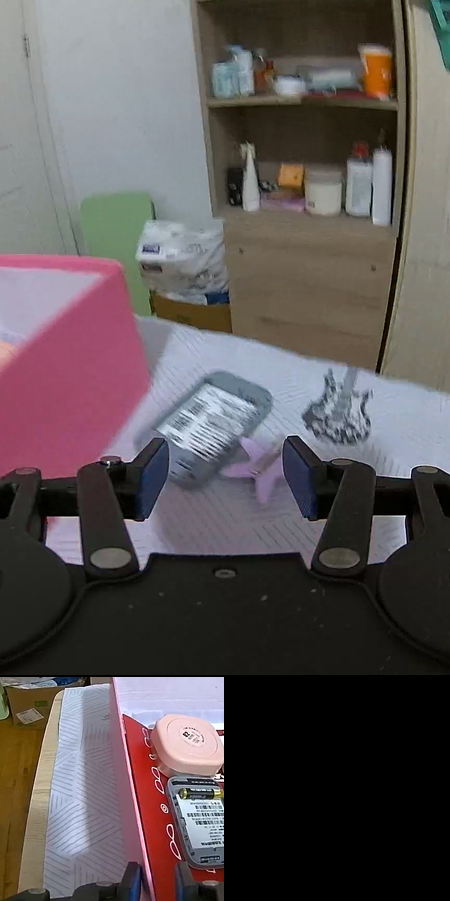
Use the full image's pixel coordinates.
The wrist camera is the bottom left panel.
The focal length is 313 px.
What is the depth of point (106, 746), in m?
0.354
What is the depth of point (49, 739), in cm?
36.1
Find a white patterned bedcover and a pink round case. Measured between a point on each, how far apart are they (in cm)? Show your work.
White patterned bedcover: pixel (83, 790), depth ≈ 31.5 cm
Pink round case: pixel (188, 743), depth ≈ 31.8 cm
Difference in the image plane ≈ 11.8 cm
Depth difference = 31.8 - 31.5 = 0.3 cm
Straight-line distance = √(difference in the image plane² + depth difference²) = √(11.8² + 0.3²) = 11.8 cm
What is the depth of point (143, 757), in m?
0.319
